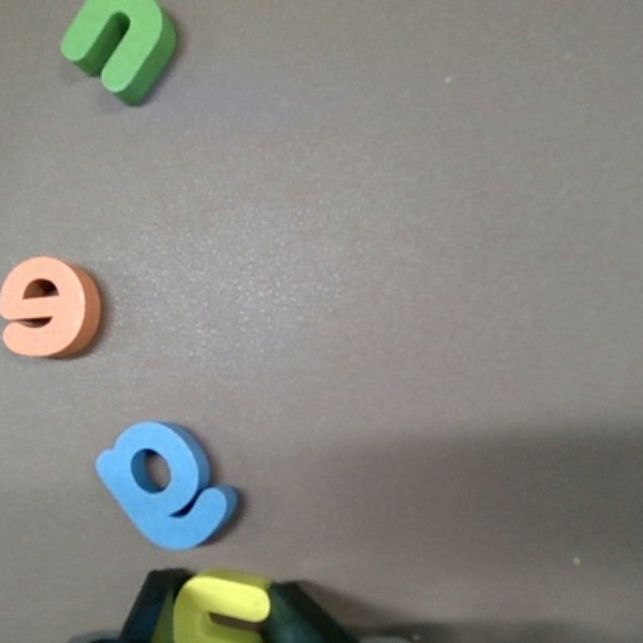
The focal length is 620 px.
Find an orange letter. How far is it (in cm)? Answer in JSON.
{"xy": [48, 295], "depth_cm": 16.5}
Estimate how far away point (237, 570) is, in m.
0.155
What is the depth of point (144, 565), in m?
0.161
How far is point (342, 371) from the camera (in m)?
0.149
